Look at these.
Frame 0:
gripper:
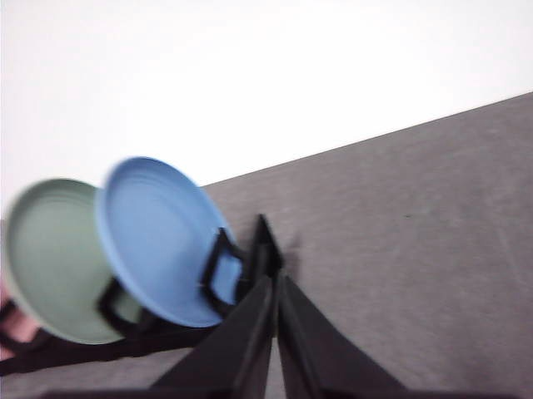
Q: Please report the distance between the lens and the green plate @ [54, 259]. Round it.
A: Maybe 41 cm.
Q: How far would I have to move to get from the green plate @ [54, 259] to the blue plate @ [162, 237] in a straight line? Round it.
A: Just about 12 cm.
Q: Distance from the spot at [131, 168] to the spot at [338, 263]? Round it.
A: 26 cm or so.
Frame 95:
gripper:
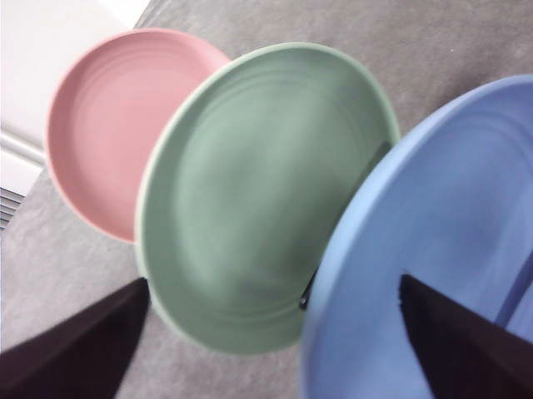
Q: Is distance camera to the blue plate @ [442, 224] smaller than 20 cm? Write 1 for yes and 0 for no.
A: 1
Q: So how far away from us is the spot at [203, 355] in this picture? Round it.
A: Roughly 37 cm from the viewpoint.
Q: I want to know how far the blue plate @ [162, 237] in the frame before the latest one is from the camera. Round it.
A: Looks like 41 cm.
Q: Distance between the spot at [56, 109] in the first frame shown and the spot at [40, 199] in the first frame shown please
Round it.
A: Looks like 42 cm.
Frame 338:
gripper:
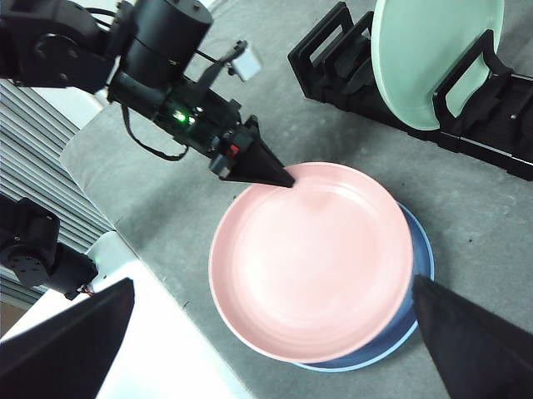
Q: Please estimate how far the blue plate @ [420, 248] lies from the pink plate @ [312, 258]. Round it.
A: I'd say 11 cm.
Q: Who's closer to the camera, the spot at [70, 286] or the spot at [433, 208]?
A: Looks like the spot at [433, 208].
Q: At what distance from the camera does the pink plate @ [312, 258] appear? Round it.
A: That's 38 cm.
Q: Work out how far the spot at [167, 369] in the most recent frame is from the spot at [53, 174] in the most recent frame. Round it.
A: Around 131 cm.
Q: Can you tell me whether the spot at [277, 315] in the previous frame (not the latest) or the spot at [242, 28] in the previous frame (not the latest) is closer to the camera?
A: It's the spot at [277, 315] in the previous frame (not the latest).
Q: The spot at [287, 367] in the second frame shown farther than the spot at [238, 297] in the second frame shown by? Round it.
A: The spot at [287, 367] in the second frame shown is farther by 8 cm.
